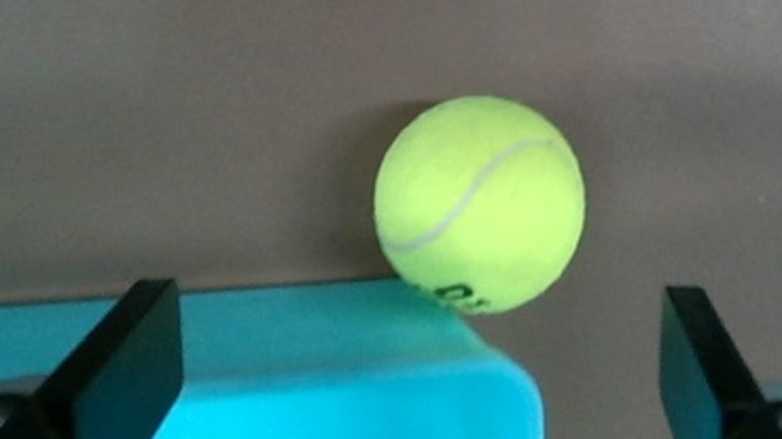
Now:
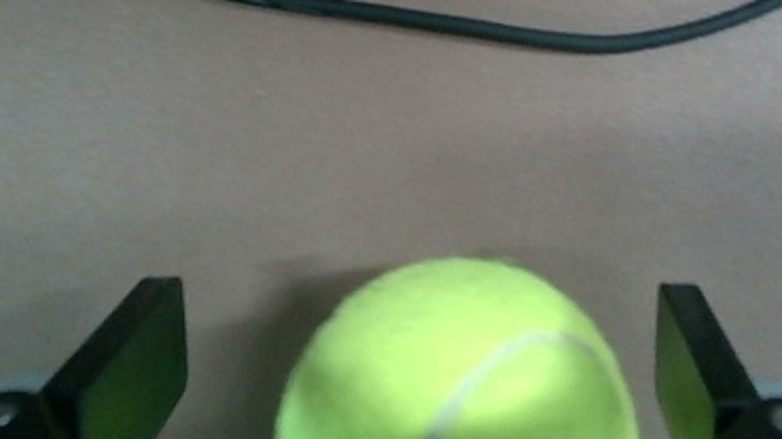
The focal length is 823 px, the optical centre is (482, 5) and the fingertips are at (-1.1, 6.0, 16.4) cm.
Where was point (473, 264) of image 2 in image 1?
[498, 101]
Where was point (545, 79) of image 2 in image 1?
out of view
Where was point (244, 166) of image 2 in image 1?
[350, 28]
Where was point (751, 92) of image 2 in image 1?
[687, 16]
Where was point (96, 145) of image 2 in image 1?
[256, 4]
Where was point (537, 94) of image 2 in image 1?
[545, 2]
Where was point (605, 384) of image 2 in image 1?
[571, 176]
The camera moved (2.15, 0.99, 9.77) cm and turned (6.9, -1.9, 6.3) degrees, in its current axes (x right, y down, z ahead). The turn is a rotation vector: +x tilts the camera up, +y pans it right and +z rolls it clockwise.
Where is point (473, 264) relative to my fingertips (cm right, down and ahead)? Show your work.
Same point in image 1: (498, 101)
Lens distortion: small
Without the rotation = (498, 101) rotated by (-6.9, 1.9, -6.3) degrees = (542, 199)
Disparity in x = 542 - 473 = 69 px
Pixels from centre = 542 - 482 = 60 px
Depth = (focal length * move right - pixels from centre * move ahead) / disparity = (823 * 2.15 - 60 * 9.77) / 69 = (1769.45 - 586.2) / 69 = 1183.25 / 69 = 17.1 cm
Right of the camera = (x - centre x) * depth / focal length = (473 - 482) * 17.1 / 823 = -0.2 cm
Down from the camera = (y - centre y) * depth / focal length = (264 - 5) * 17.1 / 823 = 5.4 cm
Offset = (right, down, depth) - fingertips = (-0.2, 5.4, 17.1) - (-1.1, 6.0, 16.4) = (0.9, -0.6, 0.7) cm
Between the fingers? maybe
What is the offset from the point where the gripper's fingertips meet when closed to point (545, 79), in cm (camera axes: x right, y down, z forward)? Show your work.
Same point in image 1: out of view, so can't triangulate
Depth by eye: about 20.2 cm
Right of the camera = (x - centre x) * depth / focal length = (545 - 482) * 20.2 / 823 = 1.5 cm
Down from the camera = (y - centre y) * depth / focal length = (79 - 5) * 20.2 / 823 = 1.8 cm
Offset = (right, down, depth) - fingertips = (1.5, 1.8, 20.2) - (-1.1, 6.0, 16.4) = (2.6, -4.2, 3.8) cm
Between the fingers? no
